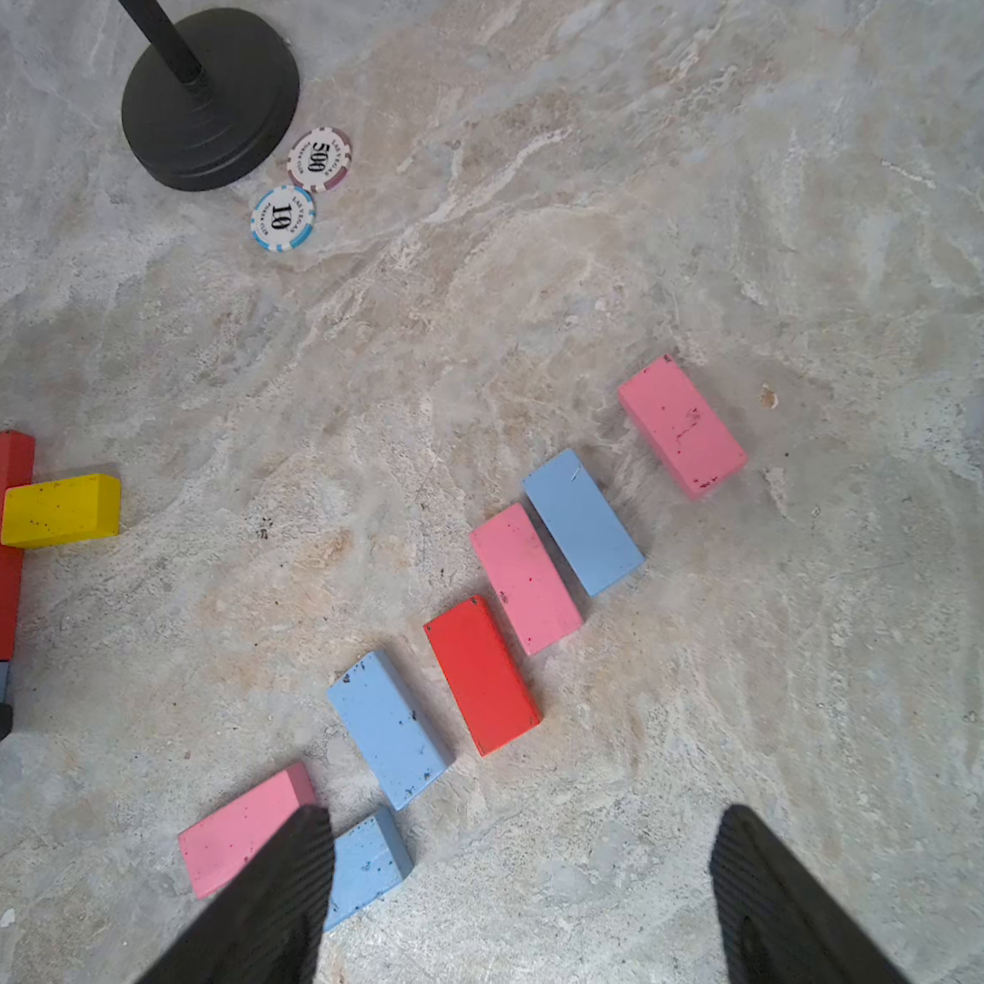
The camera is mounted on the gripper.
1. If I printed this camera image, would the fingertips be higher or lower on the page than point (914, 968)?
In the camera image, the fingertips appear higher than point (914, 968).
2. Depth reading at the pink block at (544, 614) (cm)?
About 26 cm.
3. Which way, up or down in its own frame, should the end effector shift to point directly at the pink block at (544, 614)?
In the end effector's frame, the vertical direction toward the pink block at (544, 614) is down.
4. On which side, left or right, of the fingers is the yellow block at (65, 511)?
From what I can see, left.
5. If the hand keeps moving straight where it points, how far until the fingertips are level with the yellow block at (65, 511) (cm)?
Roughly 21 cm.
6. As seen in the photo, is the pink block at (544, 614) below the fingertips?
No.
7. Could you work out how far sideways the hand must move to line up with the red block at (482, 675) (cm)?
Something like 2 cm to the left.
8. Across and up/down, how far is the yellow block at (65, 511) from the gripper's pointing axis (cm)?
Go 25 cm to the left and 6 cm down.
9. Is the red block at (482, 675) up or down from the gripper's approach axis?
To aim directly at the red block at (482, 675), the end effector must shift, in its own frame, down.
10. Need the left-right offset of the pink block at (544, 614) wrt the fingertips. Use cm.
Around 1 cm to the right.
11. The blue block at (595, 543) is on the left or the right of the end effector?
My answer: right.
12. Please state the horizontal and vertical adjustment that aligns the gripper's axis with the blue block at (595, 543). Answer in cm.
To line the gripper up with the blue block at (595, 543) in its own frame, it should move 3 cm to the right and 4 cm down.
